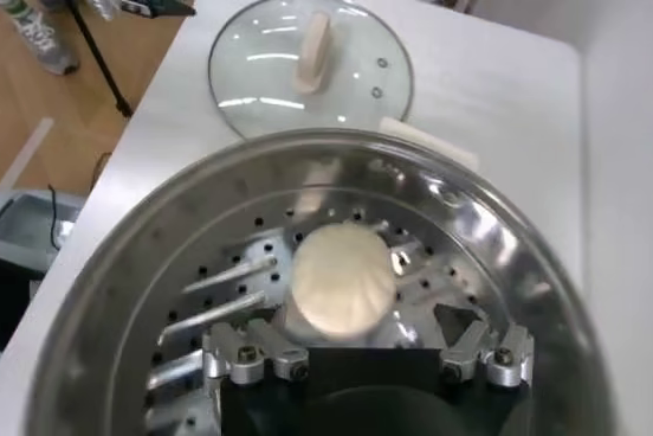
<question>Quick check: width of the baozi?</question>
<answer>7.1cm</answer>
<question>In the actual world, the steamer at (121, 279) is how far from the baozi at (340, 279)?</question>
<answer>13.0cm</answer>
